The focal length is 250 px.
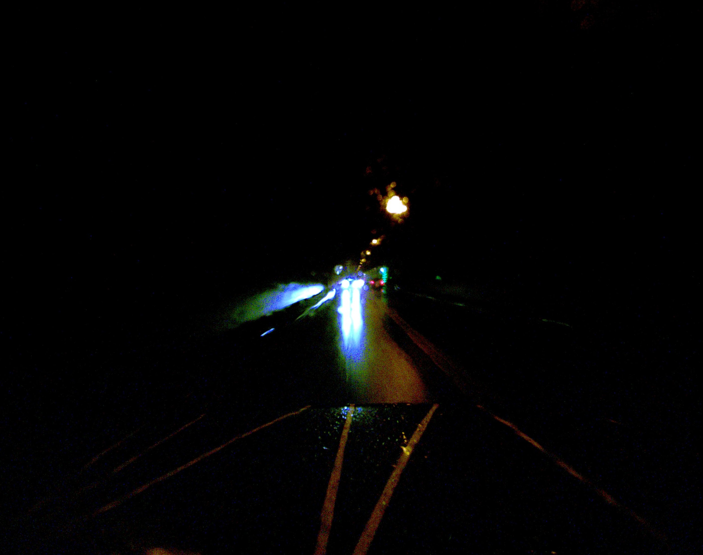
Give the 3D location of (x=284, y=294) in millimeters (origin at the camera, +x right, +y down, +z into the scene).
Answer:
(-3490, 725, 12557)

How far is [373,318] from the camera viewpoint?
10125 millimetres

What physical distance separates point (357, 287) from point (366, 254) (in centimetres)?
504

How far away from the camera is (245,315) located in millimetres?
8020

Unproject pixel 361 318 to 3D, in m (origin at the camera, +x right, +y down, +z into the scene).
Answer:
(0.36, 1.57, 10.15)

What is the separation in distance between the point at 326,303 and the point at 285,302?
173 inches

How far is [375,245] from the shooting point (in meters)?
26.6

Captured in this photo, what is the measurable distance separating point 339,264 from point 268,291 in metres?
43.4

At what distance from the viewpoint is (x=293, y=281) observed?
14809 mm

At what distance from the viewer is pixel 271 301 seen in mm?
10620

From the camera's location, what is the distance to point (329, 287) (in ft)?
115

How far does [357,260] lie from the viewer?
50928mm

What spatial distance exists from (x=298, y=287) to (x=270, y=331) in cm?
842

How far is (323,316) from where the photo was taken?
10703mm

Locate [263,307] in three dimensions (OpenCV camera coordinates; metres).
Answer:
(-3.45, 1.07, 9.54)

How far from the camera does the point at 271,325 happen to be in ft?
27.2

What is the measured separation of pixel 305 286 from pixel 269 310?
26.2ft
